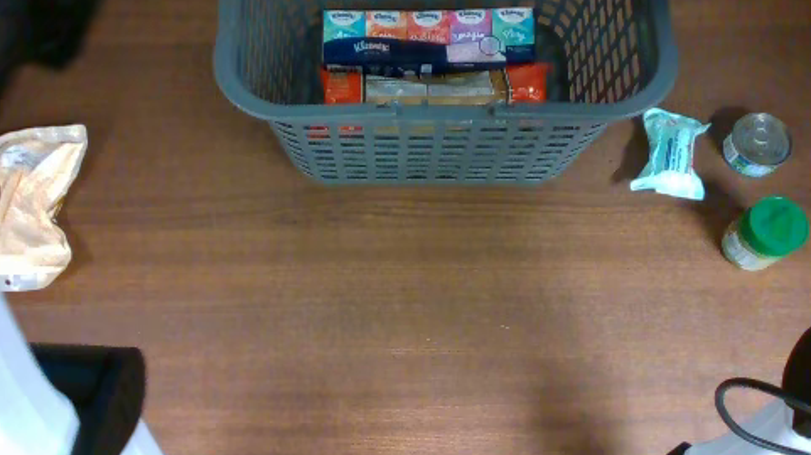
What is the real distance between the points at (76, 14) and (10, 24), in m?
0.071
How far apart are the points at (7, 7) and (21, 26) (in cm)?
1.1
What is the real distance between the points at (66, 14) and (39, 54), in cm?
3.2
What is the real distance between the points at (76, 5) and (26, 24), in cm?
5.3
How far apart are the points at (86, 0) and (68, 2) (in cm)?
1.0
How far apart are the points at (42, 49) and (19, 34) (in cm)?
7.5
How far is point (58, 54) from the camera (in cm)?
44.7
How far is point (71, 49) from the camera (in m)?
0.447
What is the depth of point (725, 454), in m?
0.627
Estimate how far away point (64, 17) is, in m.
0.434
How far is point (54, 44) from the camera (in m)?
0.443
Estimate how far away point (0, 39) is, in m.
0.352
